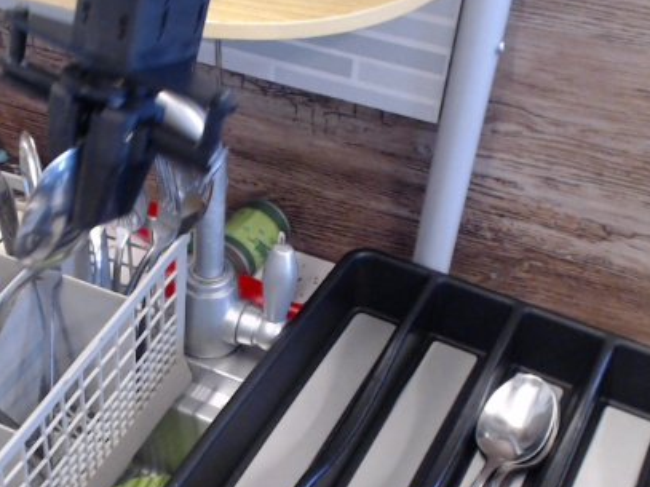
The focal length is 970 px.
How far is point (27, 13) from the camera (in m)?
0.371
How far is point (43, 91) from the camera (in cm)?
37.2
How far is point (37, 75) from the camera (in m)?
0.371
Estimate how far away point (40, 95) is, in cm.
37.4
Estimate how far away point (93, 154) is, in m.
0.359
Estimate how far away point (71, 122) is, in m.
0.360
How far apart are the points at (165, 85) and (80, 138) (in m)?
0.047
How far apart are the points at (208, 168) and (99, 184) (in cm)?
4.4
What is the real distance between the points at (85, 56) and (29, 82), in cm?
3.7
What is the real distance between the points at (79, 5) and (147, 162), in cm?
6.2
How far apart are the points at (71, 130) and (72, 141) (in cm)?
0.5
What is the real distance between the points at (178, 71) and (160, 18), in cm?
2.0
